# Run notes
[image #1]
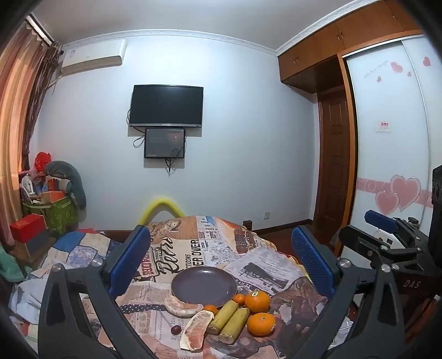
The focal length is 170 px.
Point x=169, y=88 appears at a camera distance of 1.47 m.
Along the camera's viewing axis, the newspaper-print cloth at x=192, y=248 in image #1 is 0.71 m out.
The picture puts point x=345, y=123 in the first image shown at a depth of 1.69 m.
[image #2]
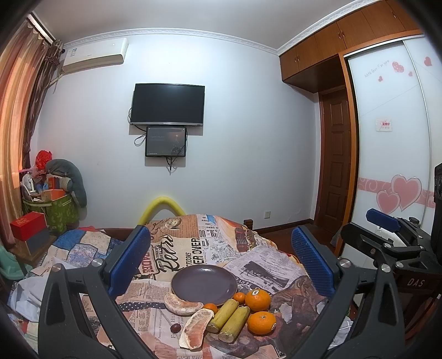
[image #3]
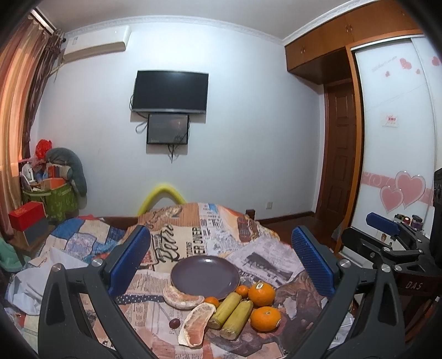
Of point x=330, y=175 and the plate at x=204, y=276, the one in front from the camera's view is the plate at x=204, y=276.
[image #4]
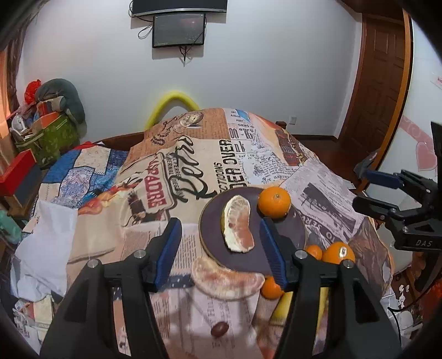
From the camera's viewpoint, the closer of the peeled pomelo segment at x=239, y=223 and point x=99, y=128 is the peeled pomelo segment at x=239, y=223.
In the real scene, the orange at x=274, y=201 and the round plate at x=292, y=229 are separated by 0.07 m, point to point.
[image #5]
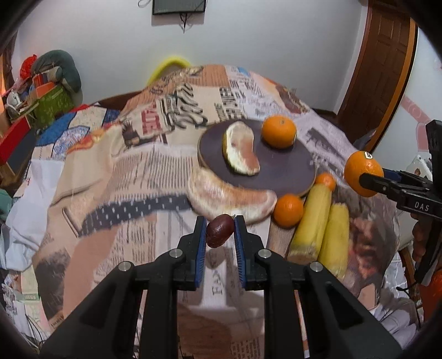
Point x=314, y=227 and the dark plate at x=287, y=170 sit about 0.12 m from each other.
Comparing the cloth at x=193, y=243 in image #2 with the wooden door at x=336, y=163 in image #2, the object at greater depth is the wooden door.
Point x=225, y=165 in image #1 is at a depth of 1.83 m.
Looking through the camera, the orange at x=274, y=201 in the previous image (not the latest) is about 0.29 m away.
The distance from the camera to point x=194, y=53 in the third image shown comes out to 1.45 m.
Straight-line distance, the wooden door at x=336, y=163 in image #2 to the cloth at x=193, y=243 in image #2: 2.11 m.
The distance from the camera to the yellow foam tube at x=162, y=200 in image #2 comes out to 1.62 m.
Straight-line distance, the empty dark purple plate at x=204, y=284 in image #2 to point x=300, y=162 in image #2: 2.14 m.
